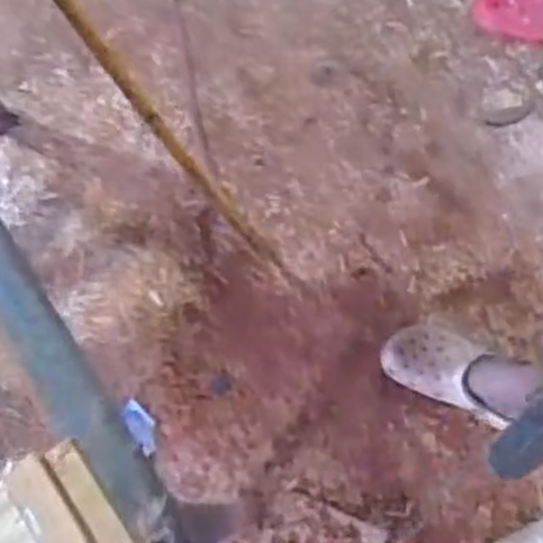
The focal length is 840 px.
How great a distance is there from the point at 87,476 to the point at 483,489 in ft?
3.244

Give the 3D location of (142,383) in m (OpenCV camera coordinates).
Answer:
(-0.209, 0.183, 1.386)

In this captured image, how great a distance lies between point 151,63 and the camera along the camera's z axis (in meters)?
1.548

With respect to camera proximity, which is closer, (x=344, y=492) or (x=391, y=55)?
(x=344, y=492)

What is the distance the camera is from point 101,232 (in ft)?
4.817

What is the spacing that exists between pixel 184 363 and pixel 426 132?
0.575 m

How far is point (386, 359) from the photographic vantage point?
1353mm

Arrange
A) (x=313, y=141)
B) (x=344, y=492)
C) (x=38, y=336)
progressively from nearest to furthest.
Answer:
(x=38, y=336) → (x=344, y=492) → (x=313, y=141)

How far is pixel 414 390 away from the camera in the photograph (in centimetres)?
135.1

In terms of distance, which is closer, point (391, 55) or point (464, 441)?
point (464, 441)

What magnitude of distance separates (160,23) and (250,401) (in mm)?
712

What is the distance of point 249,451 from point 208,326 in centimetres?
21.8

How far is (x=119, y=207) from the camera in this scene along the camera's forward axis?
147.9 cm

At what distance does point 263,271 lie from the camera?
1.432m

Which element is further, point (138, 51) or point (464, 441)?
point (138, 51)

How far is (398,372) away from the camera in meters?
1.348

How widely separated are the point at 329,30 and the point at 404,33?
13.9 centimetres

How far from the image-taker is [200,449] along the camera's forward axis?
52.98 inches

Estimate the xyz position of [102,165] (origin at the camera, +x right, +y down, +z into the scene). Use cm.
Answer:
(-29.2, -18.4, 150.2)

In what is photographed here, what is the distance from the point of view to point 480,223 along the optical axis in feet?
4.716

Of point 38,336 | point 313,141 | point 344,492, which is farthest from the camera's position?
point 313,141

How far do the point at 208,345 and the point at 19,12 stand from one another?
72.2cm

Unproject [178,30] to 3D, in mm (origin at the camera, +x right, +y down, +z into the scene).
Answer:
(-167, -434, 1549)
